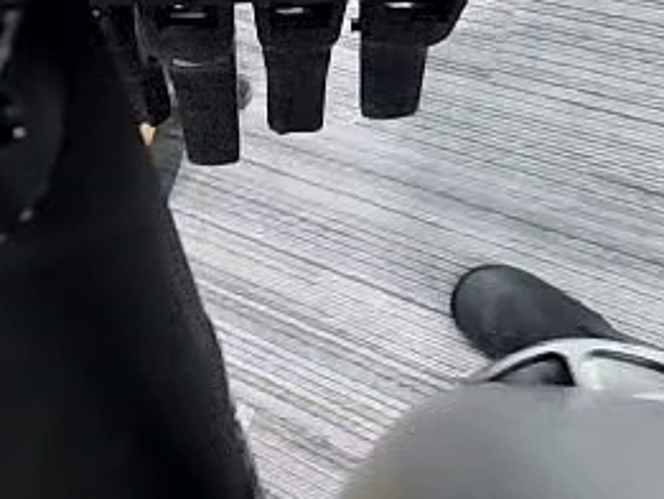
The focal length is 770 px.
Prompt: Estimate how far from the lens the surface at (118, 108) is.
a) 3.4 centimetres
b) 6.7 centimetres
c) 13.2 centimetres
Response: b

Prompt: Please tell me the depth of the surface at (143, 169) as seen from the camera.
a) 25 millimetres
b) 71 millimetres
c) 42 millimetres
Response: b

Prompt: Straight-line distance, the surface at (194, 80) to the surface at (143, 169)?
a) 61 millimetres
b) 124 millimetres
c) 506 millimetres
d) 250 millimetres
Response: a

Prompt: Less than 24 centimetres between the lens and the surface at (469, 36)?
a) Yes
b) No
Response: b

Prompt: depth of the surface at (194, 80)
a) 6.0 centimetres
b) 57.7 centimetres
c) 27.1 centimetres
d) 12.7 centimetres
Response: d

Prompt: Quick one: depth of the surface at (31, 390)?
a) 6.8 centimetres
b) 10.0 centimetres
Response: a

